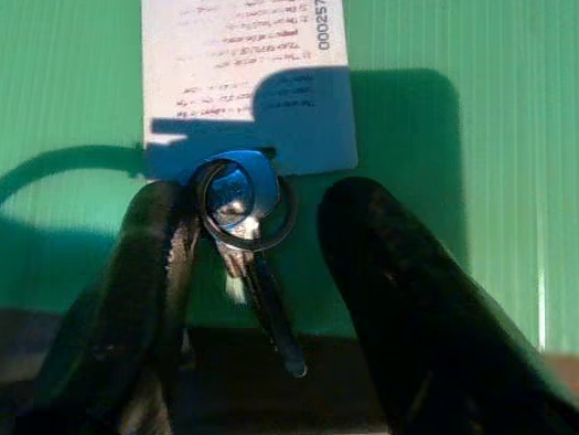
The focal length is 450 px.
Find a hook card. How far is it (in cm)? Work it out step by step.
Pixel: (243, 43)
Endpoints: (143, 49), (346, 46)
Size in the image = sqrt((346 - 143)^2 + (49 - 46)^2) = 203 px
Real size ≈ 5.2 cm
Distance from the camera = focal length * real size / size in the image = 450 * 5.2 / 203 = 11.5 cm
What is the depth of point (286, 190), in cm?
10.8
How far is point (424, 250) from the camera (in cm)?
7.2
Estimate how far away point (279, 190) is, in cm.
10.8
